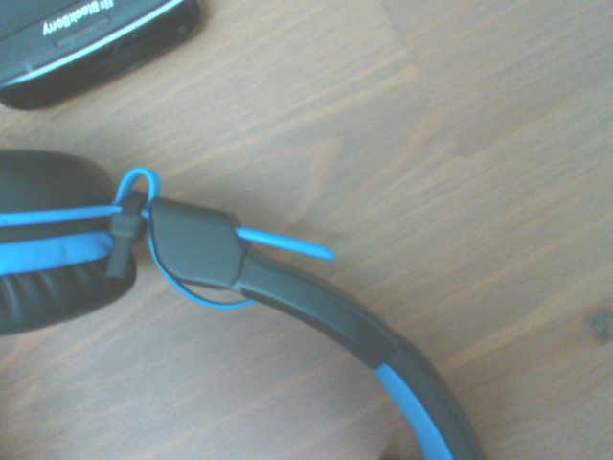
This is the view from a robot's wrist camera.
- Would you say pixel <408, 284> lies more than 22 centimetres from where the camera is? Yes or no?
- no
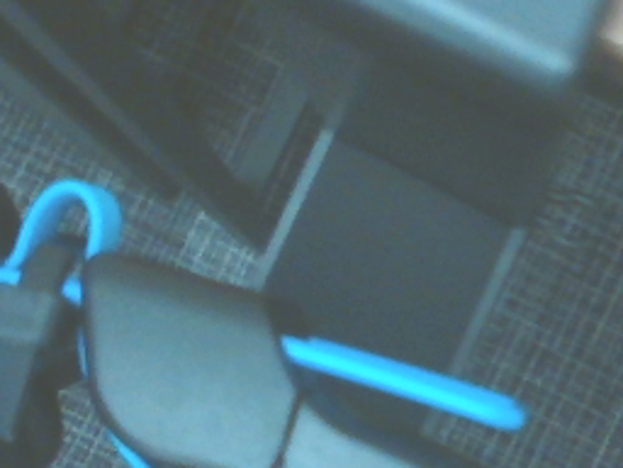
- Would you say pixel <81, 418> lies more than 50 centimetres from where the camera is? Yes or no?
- yes
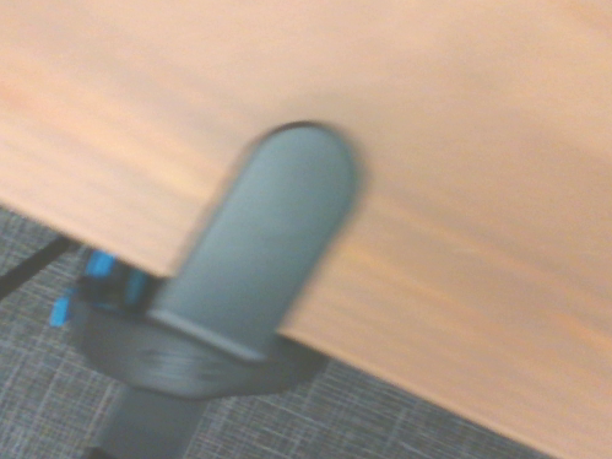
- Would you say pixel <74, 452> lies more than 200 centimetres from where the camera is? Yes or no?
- no
